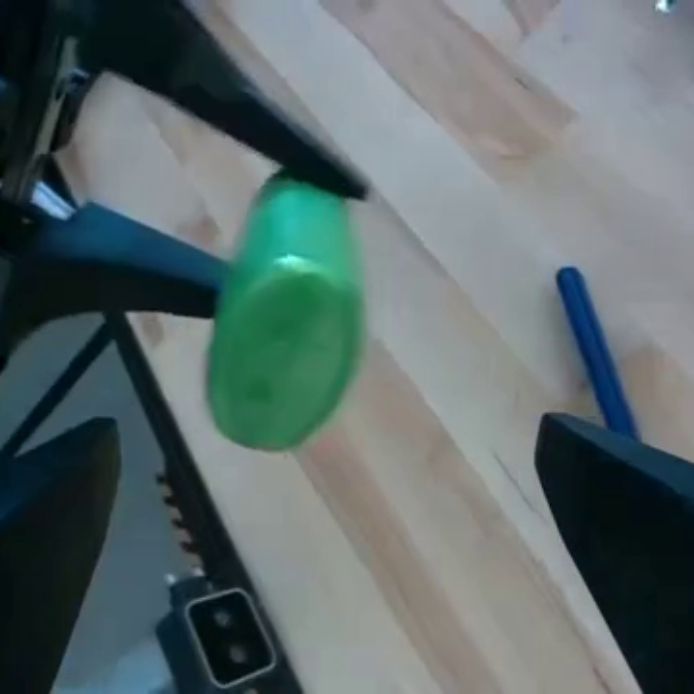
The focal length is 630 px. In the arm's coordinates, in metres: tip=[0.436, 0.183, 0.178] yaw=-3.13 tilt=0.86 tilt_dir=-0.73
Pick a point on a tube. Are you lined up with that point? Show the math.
Tube: pixel (286, 317)
Going straight down, the gripper lands at: (618, 456)
Gap right in the image ≈ -0.003 m
Gap up in the image ≈ 0.023 m
Image right, in the arm's axes = (cos(yaw), sin(yaw)) = (cos(-3.13), sin(-3.13)) = (-1.000, -0.012)
Image up, in the arm's axes = (-sin(yaw), cos(yaw)) = (0.012, -1.000)
Move = gap right · image right + gap up · image up = -0.003 · (-1.000, -0.012) + 0.023 · (0.012, -1.000) = (0.003, -0.023) m
Goal = tip + move = (0.436, 0.183) + (0.003, -0.023) = (0.439, 0.160) m
Distance to move = √(0.003² + (-0.023)²) = 0.023 m
Lined up (within 0.02 m)? 0.023 ≥ 0.02, so no
